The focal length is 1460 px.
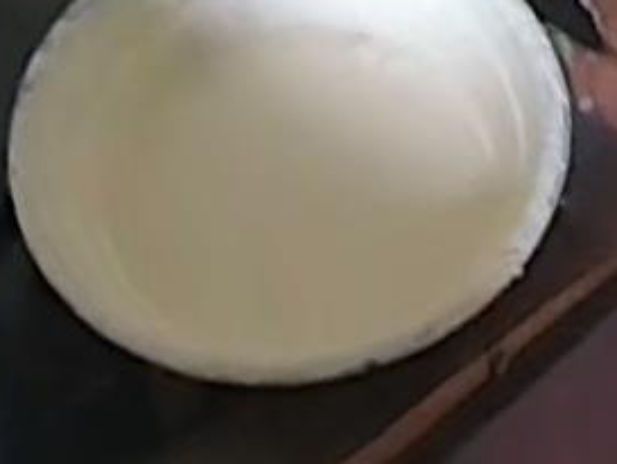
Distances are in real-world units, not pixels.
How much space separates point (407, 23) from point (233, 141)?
0.09m

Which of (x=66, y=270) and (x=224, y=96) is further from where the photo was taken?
(x=224, y=96)

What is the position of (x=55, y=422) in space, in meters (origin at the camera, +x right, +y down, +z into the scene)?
(-0.092, 0.069, 0.546)

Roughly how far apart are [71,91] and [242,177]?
0.07m

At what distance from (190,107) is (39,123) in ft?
0.20

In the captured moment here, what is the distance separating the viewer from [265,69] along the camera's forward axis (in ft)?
1.93

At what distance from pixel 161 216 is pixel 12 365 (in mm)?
78

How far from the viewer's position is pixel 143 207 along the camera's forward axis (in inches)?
21.60

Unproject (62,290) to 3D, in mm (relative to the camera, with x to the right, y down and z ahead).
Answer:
(-85, 20, 517)

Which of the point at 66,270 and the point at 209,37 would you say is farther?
the point at 209,37

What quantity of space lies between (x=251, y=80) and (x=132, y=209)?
0.08 meters

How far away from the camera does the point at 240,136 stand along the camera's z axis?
57.3 centimetres

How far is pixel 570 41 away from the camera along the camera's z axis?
1.833ft

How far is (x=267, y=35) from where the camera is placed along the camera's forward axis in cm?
59.3

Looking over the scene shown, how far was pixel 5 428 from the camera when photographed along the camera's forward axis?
0.54m

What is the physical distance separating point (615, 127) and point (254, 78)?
144mm

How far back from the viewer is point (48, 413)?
54.8 centimetres

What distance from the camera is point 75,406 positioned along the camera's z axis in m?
0.55

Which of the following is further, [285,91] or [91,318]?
[285,91]

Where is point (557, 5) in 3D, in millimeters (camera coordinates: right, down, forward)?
(101, -92, 587)

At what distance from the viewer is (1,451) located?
53.8cm
